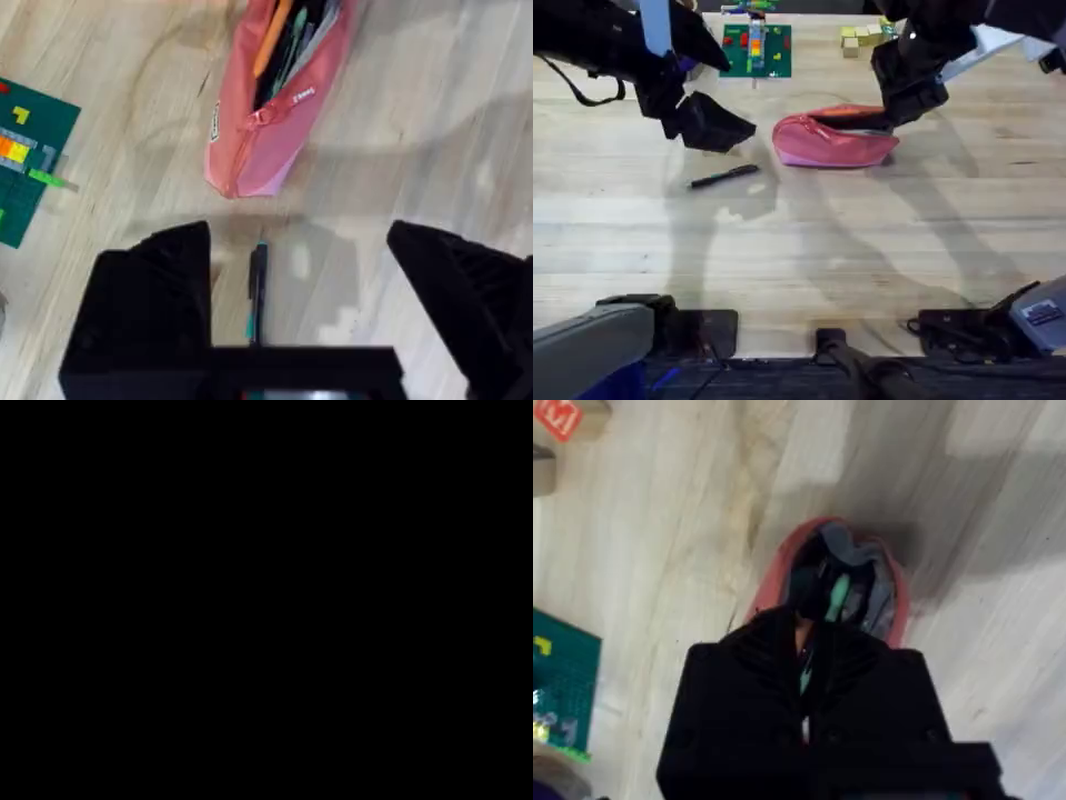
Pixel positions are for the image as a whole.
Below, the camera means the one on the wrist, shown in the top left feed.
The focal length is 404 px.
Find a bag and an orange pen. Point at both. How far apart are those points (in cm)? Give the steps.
Bag: pixel (272, 122), depth ~ 32.4 cm
Orange pen: pixel (270, 36), depth ~ 33.1 cm
Offset in the image plane ~ 7.2 cm
Depth offset = 33.1 - 32.4 = 0.7 cm
Straight-line distance = sqrt(offset in the image plane**2 + depth offset**2) = sqrt(7.2**2 + 0.7**2) = 7.2 cm
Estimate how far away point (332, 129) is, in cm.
41.9
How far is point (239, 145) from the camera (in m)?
0.33
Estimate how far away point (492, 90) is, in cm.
41.8
